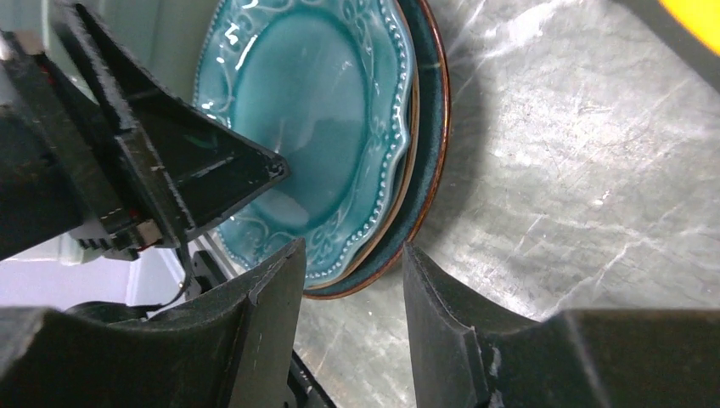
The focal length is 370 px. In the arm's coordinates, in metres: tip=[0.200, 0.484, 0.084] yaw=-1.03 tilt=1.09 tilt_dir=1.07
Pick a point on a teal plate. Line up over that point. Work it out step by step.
Teal plate: at (306, 67)
Going straight down, the gripper lands at: (444, 237)
Offset right in the picture ≈ -0.071 m
Offset up in the picture ≈ 0.100 m
Picture right, in the arm's axes = (cos(yaw), sin(yaw)) = (cos(-1.03), sin(-1.03)) = (0.515, -0.857)
Picture up, in the arm's axes = (-sin(yaw), cos(yaw)) = (0.857, 0.515)
Move = offset right · picture right + offset up · picture up = -0.071 · (0.515, -0.857) + 0.100 · (0.857, 0.515) = (0.049, 0.112) m
New position = tip + move = (0.200, 0.484) + (0.049, 0.112) = (0.249, 0.596) m
Length of the move = √(0.049² + 0.112²) = 0.122 m
Lined up before moving (within 0.02 m)? 0.122 ≥ 0.02, so no
